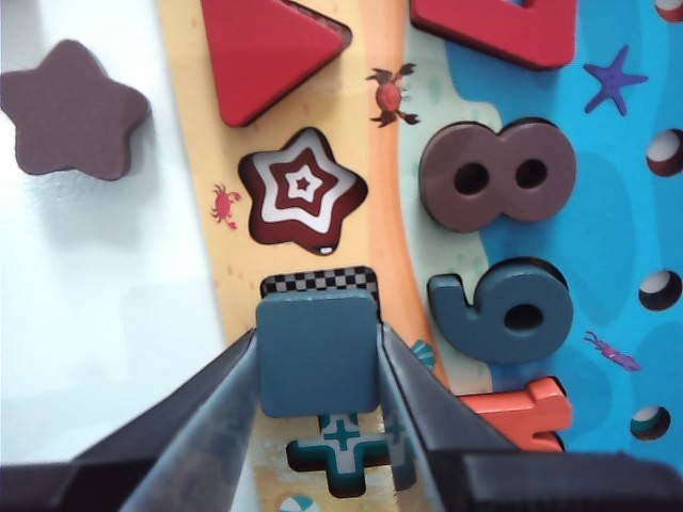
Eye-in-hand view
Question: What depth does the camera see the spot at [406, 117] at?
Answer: ~132 mm

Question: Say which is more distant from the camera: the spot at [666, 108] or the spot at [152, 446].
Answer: The spot at [666, 108]

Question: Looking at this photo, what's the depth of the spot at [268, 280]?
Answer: ~145 mm

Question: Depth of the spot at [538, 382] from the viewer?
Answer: ~152 mm

